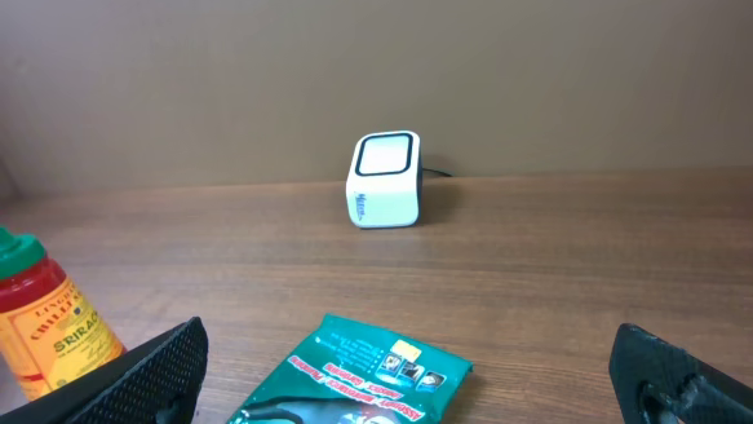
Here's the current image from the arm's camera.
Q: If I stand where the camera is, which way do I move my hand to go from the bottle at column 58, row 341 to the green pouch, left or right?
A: Right
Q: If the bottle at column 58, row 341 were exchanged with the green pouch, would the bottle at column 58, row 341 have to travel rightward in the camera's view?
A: Yes
